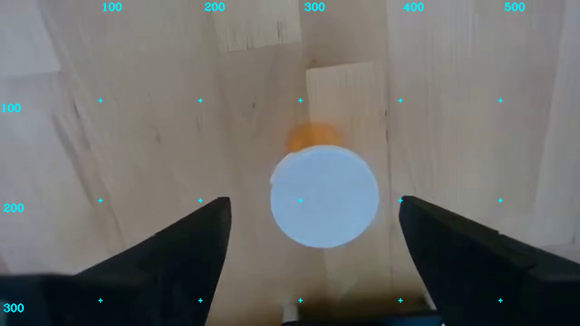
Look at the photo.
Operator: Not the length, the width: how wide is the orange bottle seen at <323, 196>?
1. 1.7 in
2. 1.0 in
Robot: 1
